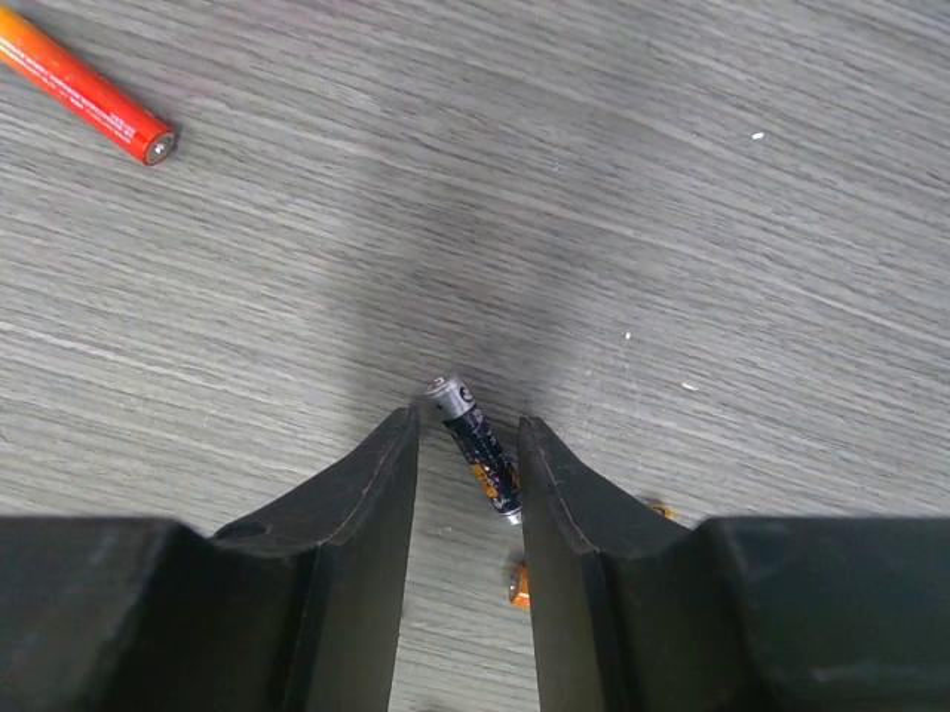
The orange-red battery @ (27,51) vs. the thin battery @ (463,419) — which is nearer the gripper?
It's the thin battery.
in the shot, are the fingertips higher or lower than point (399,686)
In the shot, the fingertips appear higher than point (399,686).
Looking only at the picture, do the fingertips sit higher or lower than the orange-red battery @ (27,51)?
The fingertips are lower in the picture.
